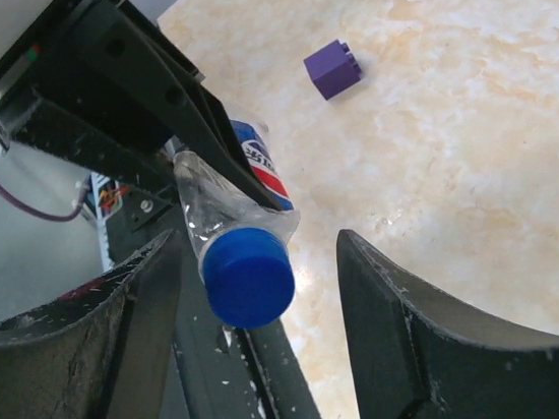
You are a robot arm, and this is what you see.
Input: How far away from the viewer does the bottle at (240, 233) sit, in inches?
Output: 5.8 inches
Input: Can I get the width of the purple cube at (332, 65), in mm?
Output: 42 millimetres
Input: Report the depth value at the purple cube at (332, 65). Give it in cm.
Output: 39.7 centimetres
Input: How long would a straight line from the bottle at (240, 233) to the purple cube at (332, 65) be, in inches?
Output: 11.2 inches
